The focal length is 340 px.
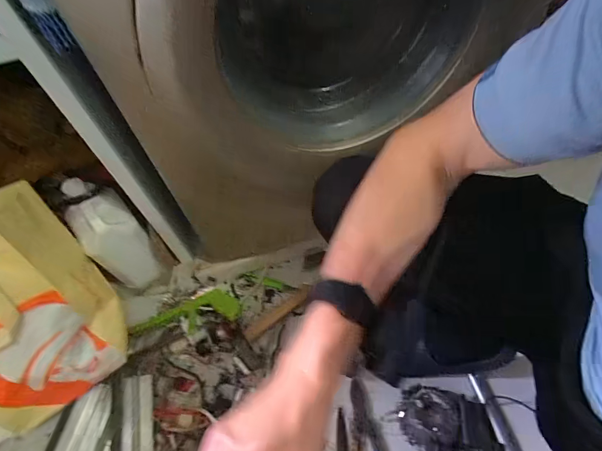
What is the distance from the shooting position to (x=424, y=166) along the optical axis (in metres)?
0.302

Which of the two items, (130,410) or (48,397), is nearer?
(48,397)

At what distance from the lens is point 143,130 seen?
46.3 centimetres

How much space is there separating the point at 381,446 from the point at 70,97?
73.9 centimetres

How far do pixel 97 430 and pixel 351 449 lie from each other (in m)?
0.496

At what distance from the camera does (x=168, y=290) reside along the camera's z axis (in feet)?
2.662

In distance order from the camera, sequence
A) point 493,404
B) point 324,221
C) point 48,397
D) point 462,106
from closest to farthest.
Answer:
1. point 462,106
2. point 324,221
3. point 48,397
4. point 493,404

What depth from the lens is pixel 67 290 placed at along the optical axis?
1.787ft

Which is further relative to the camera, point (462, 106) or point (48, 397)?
point (48, 397)

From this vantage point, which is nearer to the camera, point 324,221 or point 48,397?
point 324,221

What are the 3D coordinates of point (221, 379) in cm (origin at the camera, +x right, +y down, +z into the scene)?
(-16.8, 32.5, 71.6)

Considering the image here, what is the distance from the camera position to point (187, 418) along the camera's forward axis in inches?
25.98

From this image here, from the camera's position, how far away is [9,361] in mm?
505

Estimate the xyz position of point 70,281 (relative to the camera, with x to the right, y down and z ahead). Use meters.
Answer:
(-0.377, 0.092, 0.554)

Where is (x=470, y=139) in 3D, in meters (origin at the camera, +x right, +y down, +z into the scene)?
(0.144, -0.073, 0.286)

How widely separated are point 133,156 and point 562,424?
634mm

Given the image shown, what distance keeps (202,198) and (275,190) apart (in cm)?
12.7

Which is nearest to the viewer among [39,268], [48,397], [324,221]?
[324,221]

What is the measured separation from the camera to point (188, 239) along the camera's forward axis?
2.251 feet

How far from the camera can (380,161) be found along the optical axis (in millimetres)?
315

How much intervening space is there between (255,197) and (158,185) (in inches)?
6.24

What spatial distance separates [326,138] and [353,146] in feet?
0.150

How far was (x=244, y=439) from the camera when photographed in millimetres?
222
